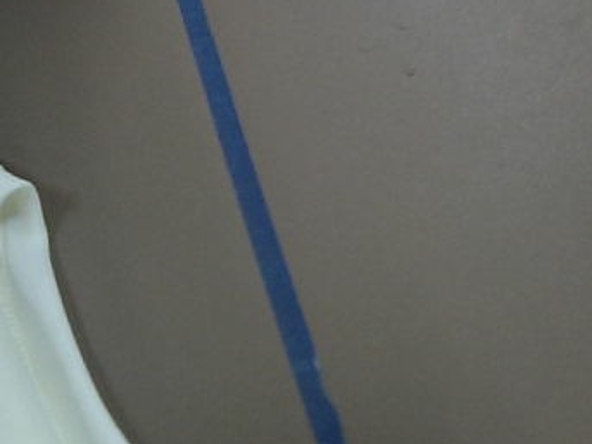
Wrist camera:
In the actual world, pixel (x=347, y=412) is how far from pixel (x=156, y=23)?
[a] 318 mm
[b] 567 mm
[c] 1011 mm
[d] 178 mm

d

In the actual world, pixel (x=541, y=173) is how far from pixel (x=33, y=18)?
[a] 103 mm
[b] 224 mm
[c] 22 mm
[d] 47 mm

b

In the actual world, pixel (x=66, y=154) is how far from pixel (x=145, y=159)?
[a] 62 mm
[b] 34 mm

b

How far is pixel (x=33, y=18) from me, looking through this camera?
[a] 684 mm
[b] 347 mm

b

how far away is pixel (x=145, y=159) from the camera in this shot
[a] 143 mm
[b] 1510 mm
[c] 314 mm
[d] 689 mm

c

